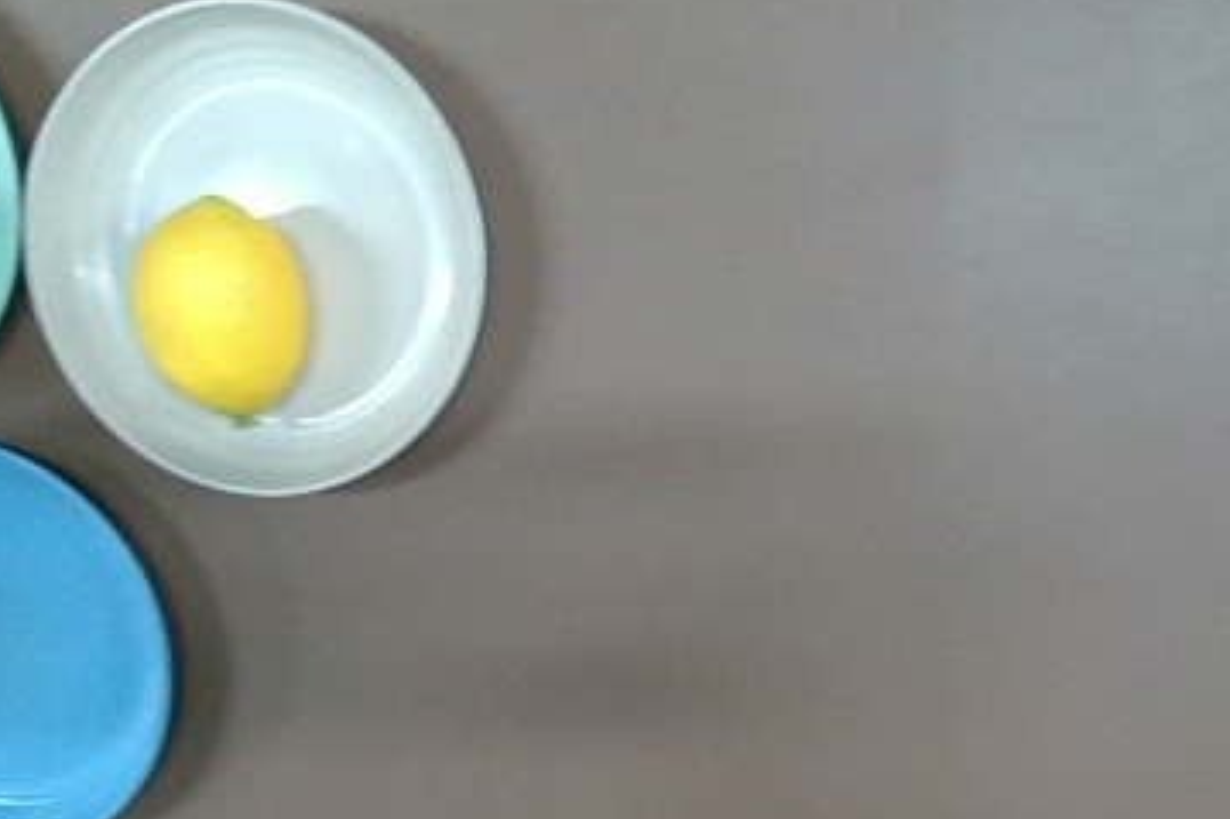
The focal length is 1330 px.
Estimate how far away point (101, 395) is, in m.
0.56
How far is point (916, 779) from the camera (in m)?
0.56
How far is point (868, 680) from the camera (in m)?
0.56
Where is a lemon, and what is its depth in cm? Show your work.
Position in the image: (217, 286)
Edges: (174, 384), (270, 226)
Size in the image = sqrt((270 - 174)^2 + (384 - 226)^2) = 185 px
Actual size: about 7.2 cm
Depth = focal length * actual size / size in the image = 1330 * 7.2 / 185 = 51.8 cm
